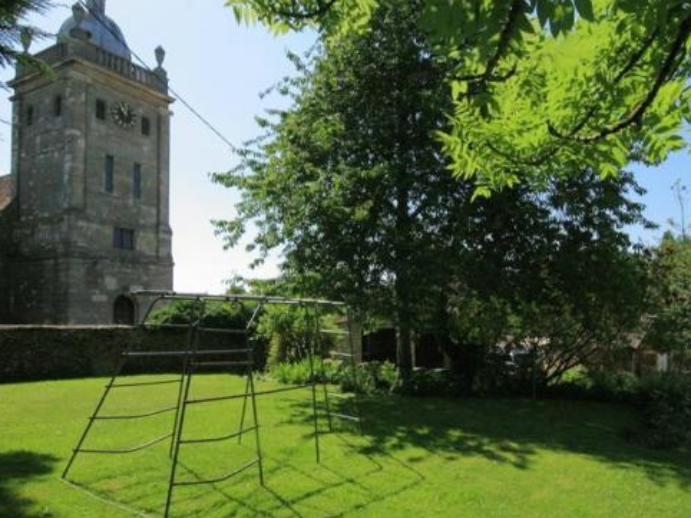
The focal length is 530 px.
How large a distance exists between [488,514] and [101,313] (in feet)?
89.1

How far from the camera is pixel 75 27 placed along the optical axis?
30.0 meters

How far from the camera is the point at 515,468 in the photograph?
285 inches

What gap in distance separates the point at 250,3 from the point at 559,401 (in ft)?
42.6

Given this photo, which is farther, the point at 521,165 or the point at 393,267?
the point at 393,267

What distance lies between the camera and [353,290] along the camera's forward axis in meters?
12.4

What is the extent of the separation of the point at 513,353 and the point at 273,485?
9928 millimetres

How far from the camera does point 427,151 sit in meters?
12.6

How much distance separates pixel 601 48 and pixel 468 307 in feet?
33.8

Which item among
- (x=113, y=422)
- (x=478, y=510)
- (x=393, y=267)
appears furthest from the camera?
(x=393, y=267)

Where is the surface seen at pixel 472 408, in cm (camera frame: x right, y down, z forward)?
(296, 347, 1210)

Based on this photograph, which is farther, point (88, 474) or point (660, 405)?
point (660, 405)

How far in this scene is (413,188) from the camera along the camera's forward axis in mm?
12822

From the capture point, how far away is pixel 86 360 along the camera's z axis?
59.0ft

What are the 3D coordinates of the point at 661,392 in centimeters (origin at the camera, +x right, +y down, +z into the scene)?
(639, 270, 1038)

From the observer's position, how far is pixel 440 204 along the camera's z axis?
12.5 m

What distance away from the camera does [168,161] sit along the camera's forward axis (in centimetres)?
3373

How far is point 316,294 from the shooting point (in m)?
12.4

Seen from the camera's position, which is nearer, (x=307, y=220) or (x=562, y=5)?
(x=562, y=5)

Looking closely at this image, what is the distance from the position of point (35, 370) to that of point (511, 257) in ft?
47.5

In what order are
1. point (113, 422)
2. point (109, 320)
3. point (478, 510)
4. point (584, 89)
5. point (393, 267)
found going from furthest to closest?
point (109, 320) → point (393, 267) → point (113, 422) → point (478, 510) → point (584, 89)

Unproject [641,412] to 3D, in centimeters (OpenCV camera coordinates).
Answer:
(676, 350, 1170)

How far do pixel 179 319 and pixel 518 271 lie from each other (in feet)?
44.1
